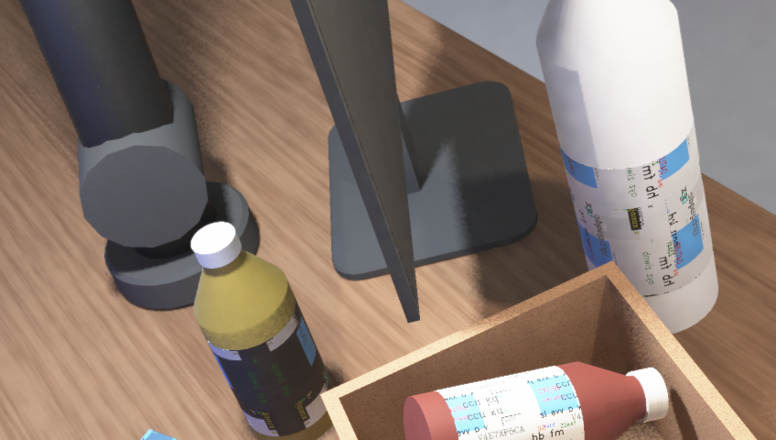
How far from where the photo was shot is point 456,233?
106.1cm

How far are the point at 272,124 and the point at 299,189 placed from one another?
114 mm

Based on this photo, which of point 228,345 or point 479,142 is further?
point 479,142

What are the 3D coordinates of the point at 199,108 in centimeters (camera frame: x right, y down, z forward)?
(-18.7, -11.1, 132.1)

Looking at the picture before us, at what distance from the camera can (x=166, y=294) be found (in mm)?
1085

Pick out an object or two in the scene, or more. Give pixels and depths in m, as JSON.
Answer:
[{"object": "bottle", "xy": [540, 406], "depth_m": 0.734}]

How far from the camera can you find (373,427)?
82.9cm

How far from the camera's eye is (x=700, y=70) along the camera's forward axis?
2679mm

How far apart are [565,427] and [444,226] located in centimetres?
35.6

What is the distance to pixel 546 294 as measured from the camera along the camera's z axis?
32.44 inches

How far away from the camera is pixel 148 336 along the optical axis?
1082mm

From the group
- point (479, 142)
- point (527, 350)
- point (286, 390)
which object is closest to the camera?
point (527, 350)

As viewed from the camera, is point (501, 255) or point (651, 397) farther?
point (501, 255)

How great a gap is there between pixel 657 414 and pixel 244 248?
0.44 meters

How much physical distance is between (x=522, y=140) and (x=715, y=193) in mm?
185

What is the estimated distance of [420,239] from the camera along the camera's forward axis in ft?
3.50

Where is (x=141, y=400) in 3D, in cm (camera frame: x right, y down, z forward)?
(-19.1, 13.9, 102.8)

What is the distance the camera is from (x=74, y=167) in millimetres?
1302
